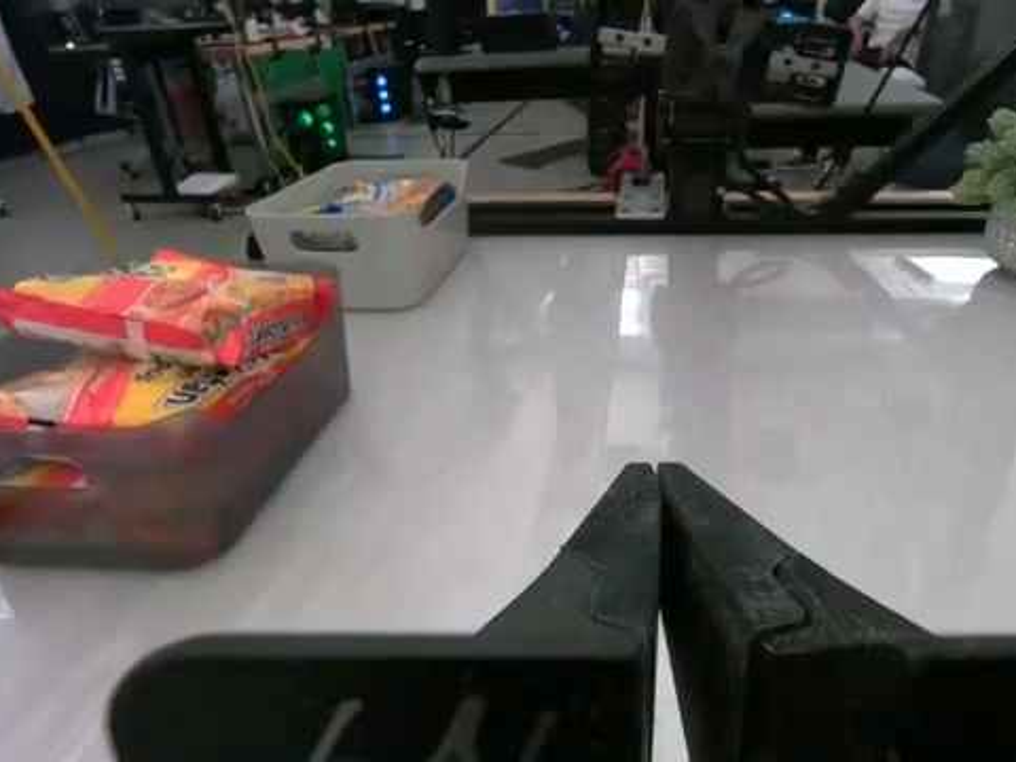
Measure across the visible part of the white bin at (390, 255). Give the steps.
Actual size ≈ 18.4 cm
Opposite edges: (255, 233), (466, 233)
Size in pixels = 466 - 255 = 211 px
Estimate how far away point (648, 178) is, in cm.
77.4
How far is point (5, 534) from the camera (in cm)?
30.3
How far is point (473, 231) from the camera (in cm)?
72.1
